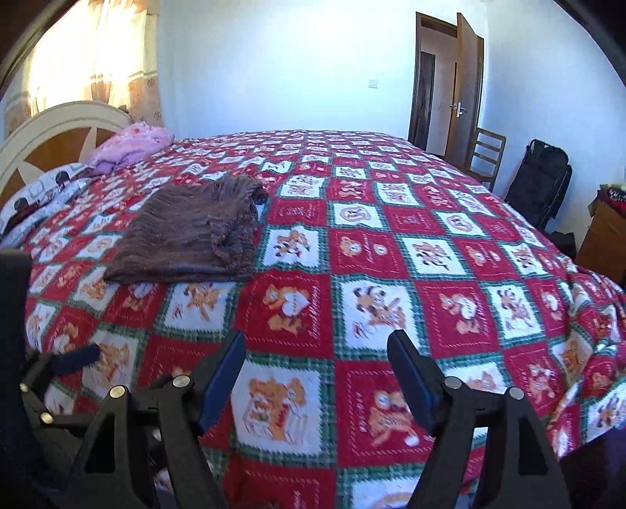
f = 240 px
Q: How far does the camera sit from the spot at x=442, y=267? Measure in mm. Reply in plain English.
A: Its depth is about 275mm.
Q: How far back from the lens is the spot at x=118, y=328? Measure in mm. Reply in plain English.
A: The camera is 188mm from the spot at x=118, y=328.
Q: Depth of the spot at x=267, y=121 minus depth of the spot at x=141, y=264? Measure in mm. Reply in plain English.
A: 1792mm behind.
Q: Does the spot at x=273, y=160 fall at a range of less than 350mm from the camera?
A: no
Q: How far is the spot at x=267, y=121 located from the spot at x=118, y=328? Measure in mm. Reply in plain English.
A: About 2396mm.
